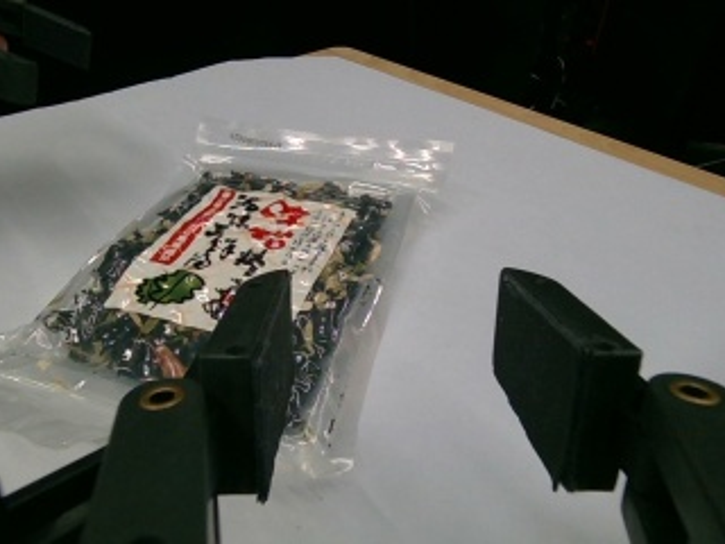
> Along the viewing direction, how far away is the surface at (320, 366)? I need it in cm. Answer in JSON.
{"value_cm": 22.5}
> Let me know the depth of the surface at (211, 103). I need it in cm. Answer in JSON.
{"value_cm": 47.5}
> Quick sanity check: the surface at (714, 157) more than 88cm out from the camera? Answer in JSON.
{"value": true}
> The surface at (343, 266): more than 40cm from the lens or not? Answer in JSON.
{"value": false}
